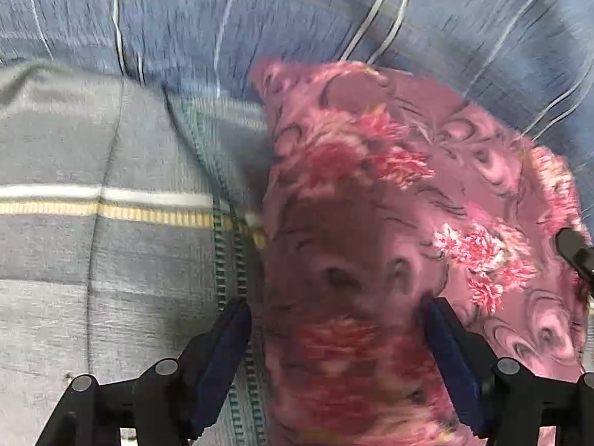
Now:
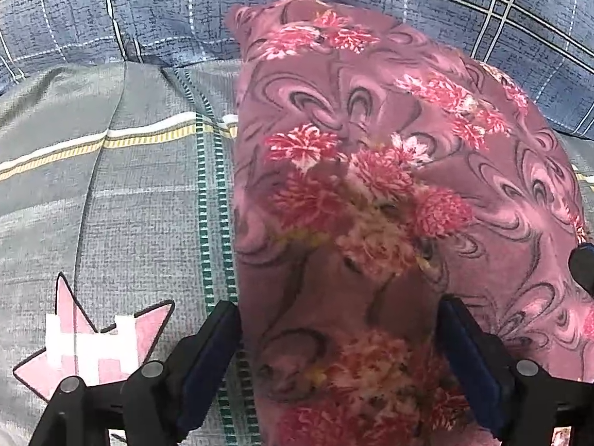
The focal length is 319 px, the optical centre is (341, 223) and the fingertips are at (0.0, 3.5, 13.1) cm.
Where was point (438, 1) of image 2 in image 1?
[491, 108]
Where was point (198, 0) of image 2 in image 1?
[231, 35]
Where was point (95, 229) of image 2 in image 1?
[103, 331]
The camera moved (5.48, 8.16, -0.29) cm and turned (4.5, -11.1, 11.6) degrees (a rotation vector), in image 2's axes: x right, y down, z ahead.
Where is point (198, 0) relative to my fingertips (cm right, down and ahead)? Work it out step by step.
Match in image 1: (231, 35)
Lens distortion: too large to triangulate
Depth by eye ~ 17.7 cm
Right of the camera ~ -10.7 cm
Down from the camera ~ -16.7 cm
Offset = (right, down, depth) - fingertips = (-10.7, -16.7, 17.7) - (0.0, 3.5, 13.1) = (-10.7, -20.2, 4.6) cm
Would the fingertips close on that exact spot? no
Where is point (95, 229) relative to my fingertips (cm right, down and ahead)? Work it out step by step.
Match in image 1: (103, 331)
Lens distortion: too large to triangulate
Depth by eye ~ 11.8 cm
Right of the camera ~ -11.7 cm
Down from the camera ~ 0.3 cm
Offset = (right, down, depth) - fingertips = (-11.7, 0.3, 11.8) - (0.0, 3.5, 13.1) = (-11.7, -3.2, -1.3) cm
Would the fingertips close on that exact spot? no
